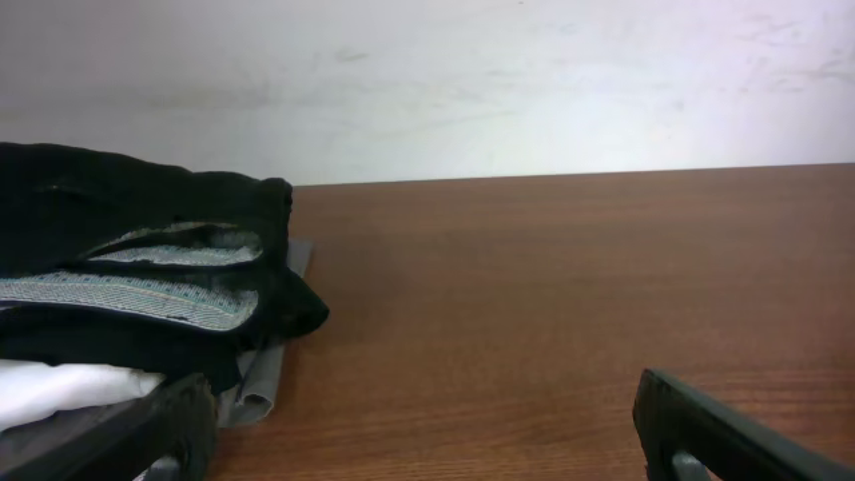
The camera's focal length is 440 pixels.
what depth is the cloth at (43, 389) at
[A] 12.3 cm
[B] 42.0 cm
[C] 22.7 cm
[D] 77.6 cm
[C] 22.7 cm
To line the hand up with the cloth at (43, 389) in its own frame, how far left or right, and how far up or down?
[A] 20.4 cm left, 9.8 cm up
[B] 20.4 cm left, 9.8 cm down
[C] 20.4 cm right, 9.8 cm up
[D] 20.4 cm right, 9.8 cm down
[B] 20.4 cm left, 9.8 cm down
